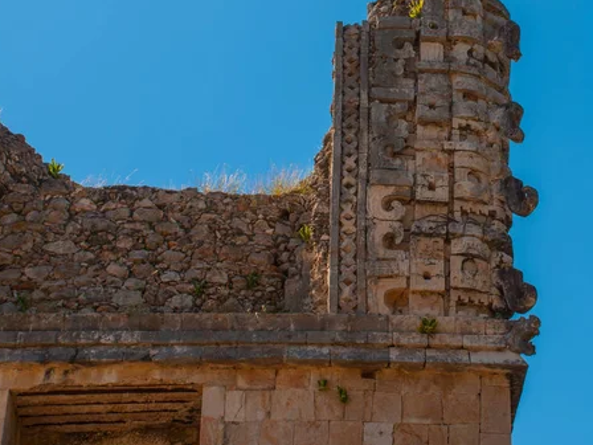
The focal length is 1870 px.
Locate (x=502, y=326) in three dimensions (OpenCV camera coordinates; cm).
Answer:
(170, 86, 1547)

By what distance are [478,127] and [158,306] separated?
11.2ft

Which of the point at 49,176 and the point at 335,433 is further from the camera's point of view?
the point at 49,176

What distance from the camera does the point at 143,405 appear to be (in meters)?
15.8

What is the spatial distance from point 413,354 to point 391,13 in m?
4.22

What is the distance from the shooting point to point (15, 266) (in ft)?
57.4

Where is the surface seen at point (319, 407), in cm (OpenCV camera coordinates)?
(19, 151, 1527)

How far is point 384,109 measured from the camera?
57.2 feet

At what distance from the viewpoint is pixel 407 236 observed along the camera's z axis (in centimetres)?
1674

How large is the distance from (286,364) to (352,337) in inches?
23.2

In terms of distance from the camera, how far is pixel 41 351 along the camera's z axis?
50.2ft

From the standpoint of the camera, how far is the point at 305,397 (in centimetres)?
1530

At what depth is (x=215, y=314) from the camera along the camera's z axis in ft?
50.9

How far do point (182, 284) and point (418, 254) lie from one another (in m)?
2.29

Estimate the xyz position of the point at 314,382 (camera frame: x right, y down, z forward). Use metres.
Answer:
(0.15, 1.31, 15.36)

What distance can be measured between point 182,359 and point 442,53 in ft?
14.4

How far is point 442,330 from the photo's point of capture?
609 inches

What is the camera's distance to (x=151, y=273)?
1737cm

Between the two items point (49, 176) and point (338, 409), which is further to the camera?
point (49, 176)

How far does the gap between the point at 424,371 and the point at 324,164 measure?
108 inches

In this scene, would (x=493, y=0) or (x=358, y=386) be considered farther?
(x=493, y=0)
